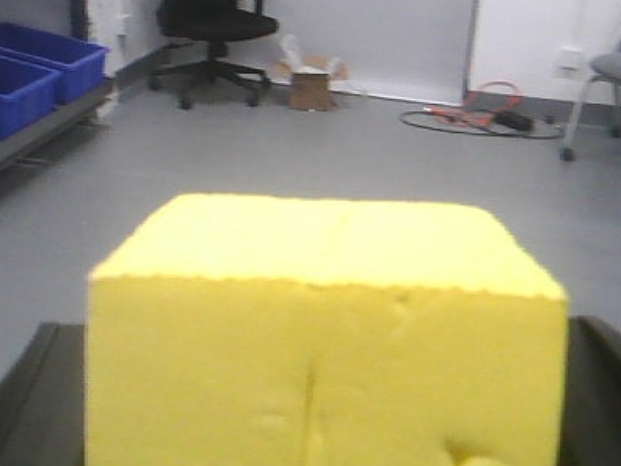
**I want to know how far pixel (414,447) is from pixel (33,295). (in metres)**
about 2.08 metres

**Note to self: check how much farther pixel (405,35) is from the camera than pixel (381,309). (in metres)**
about 3.50 metres

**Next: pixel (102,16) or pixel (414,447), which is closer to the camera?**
pixel (414,447)

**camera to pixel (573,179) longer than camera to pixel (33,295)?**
yes

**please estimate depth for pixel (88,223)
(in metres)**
about 2.41 metres

